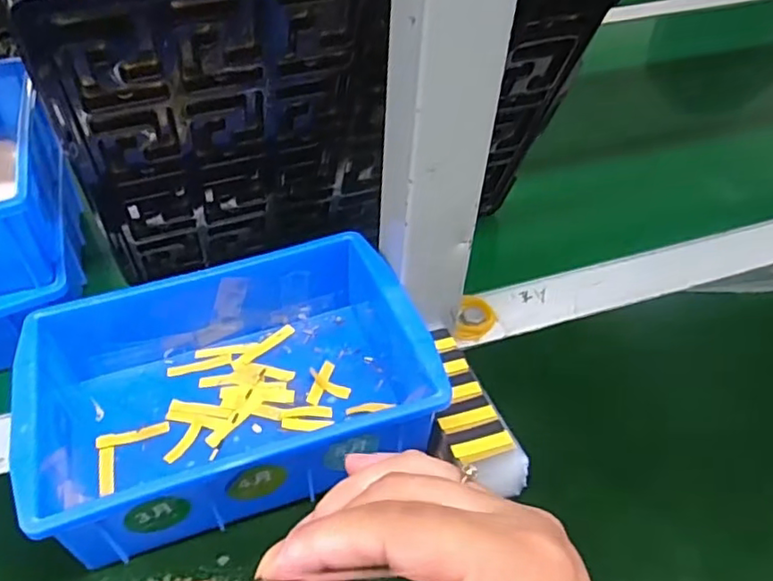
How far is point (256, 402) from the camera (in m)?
0.297
